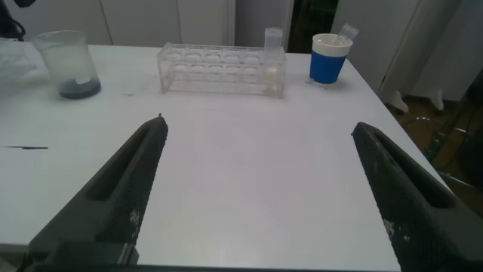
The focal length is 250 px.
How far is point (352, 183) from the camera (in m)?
0.317
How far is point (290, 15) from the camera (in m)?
1.124
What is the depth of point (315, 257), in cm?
24.5
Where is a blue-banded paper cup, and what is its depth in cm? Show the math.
Pixel: (329, 54)
Opposite edges: (328, 83), (332, 34)
Size in pixels = √((332 − 328)² + (83 − 34)²) = 49 px
Real size ≈ 10.1 cm
Distance = focal length × real size / size in pixels = 250 × 10.1 / 49 = 51.5 cm
